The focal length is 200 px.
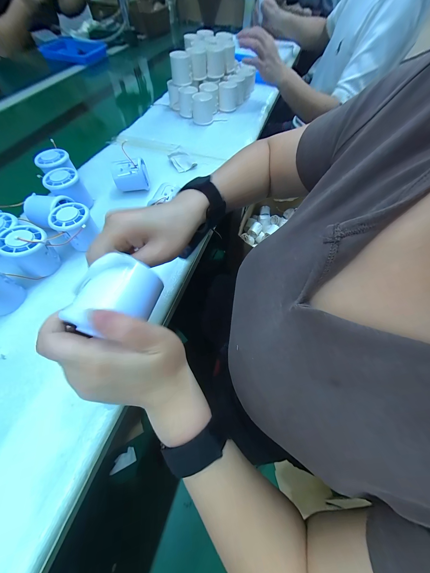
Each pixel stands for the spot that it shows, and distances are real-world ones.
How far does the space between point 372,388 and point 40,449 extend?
309 millimetres

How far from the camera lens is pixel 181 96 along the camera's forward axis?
1.768ft

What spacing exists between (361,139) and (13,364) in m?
0.43

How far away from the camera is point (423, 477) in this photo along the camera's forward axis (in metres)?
0.09

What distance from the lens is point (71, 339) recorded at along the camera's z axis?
0.411 ft

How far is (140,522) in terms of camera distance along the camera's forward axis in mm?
715

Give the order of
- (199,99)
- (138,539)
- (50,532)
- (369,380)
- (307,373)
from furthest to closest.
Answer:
1. (138,539)
2. (199,99)
3. (50,532)
4. (307,373)
5. (369,380)

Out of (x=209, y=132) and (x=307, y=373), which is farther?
(x=209, y=132)

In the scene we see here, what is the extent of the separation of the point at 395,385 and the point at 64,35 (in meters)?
1.48

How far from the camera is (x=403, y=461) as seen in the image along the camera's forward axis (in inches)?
3.62

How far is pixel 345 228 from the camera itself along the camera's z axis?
0.13m

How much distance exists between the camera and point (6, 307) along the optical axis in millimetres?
273

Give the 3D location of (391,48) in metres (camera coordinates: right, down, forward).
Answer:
(0.454, -0.612, 0.510)

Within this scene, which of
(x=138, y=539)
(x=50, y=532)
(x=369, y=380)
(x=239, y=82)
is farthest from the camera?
(x=138, y=539)

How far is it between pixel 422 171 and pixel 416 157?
1.1 cm

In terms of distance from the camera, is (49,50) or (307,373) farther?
(49,50)

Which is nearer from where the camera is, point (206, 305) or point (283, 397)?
point (283, 397)

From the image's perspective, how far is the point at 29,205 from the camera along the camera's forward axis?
0.32m

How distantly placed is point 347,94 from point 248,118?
306mm

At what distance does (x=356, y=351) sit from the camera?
0.11m

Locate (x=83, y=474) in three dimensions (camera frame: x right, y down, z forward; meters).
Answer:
(-0.136, 0.193, 0.204)

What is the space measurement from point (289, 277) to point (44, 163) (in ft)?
1.51

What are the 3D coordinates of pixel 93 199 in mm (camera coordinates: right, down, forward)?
(-236, -169, 386)
